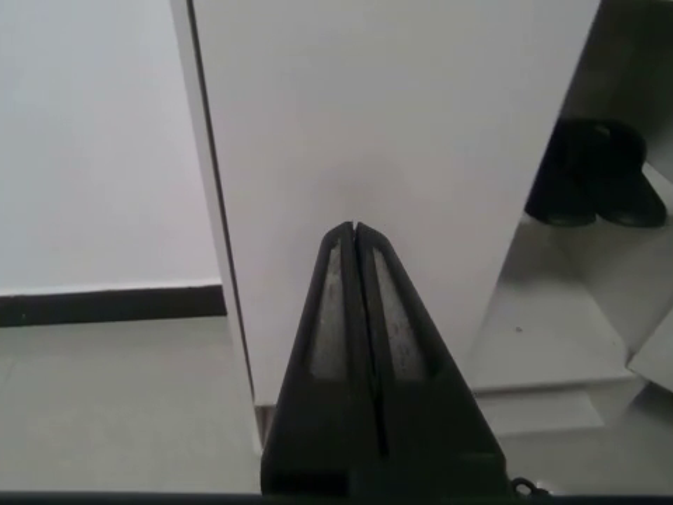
Pixel <477, 199> is less than 70 centimeters from camera, true? (Y/N) Answer: Y
Tell which is farther away: pixel <215, 438> or pixel <498, 97>. Answer: pixel <215, 438>
please estimate depth for pixel <620, 233>
No need to be exact. Answer: 61 centimeters
Can you tell how far pixel <412, 24> is from the camera? No need to be exact. Answer: 27 centimeters
